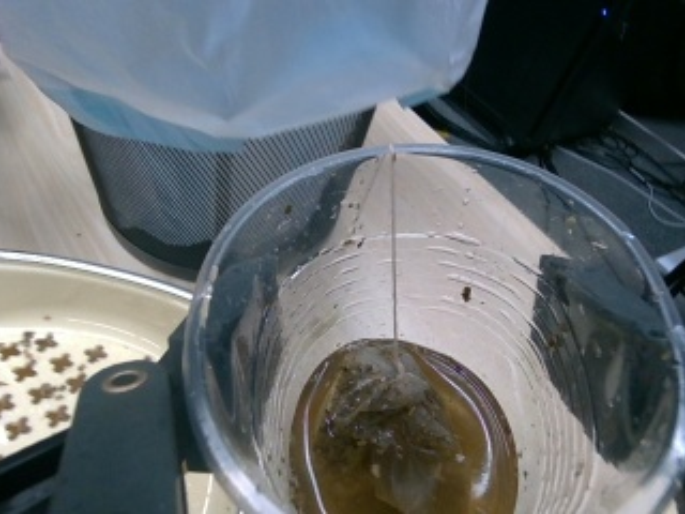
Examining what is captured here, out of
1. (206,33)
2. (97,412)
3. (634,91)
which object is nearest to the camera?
(97,412)

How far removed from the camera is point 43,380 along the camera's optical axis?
6.82 inches

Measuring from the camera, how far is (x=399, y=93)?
0.213 m

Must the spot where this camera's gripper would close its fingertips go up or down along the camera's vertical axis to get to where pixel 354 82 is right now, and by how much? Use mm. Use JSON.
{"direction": "up", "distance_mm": 80}

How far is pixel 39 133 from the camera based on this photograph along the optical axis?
1.344 feet

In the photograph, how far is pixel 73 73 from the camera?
0.203 m

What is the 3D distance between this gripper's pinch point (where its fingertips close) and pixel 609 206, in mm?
1896

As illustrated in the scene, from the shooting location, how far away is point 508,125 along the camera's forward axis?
172.7 centimetres

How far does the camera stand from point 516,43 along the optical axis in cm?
154.2

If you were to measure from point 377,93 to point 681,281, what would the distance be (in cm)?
98.0

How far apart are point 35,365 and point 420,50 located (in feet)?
0.649

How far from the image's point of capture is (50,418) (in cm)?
16.5

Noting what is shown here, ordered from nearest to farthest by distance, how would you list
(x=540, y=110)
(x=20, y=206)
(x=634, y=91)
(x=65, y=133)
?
(x=20, y=206)
(x=65, y=133)
(x=540, y=110)
(x=634, y=91)

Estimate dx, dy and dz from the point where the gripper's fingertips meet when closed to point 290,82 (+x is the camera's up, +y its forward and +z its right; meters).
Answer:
(0.075, 0.073, -0.035)

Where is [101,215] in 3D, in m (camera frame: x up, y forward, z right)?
(0.032, 0.364, -0.183)

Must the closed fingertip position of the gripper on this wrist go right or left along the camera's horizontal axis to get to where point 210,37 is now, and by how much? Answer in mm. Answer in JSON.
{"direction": "left", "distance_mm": 62}

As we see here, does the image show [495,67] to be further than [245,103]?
Yes

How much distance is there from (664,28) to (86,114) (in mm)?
2007

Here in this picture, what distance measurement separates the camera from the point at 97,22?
0.565ft

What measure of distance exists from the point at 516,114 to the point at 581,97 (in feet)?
0.764

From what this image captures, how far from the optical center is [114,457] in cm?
5.6

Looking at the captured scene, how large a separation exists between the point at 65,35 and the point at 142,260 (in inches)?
7.31

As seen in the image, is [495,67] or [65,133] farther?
[495,67]

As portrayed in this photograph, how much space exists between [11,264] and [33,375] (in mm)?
41

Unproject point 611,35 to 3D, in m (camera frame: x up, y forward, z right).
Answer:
(0.699, 1.411, 0.847)

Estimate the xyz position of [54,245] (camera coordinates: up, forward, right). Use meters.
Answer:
(0.008, 0.337, -0.202)

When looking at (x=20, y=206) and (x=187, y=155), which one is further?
(x=20, y=206)
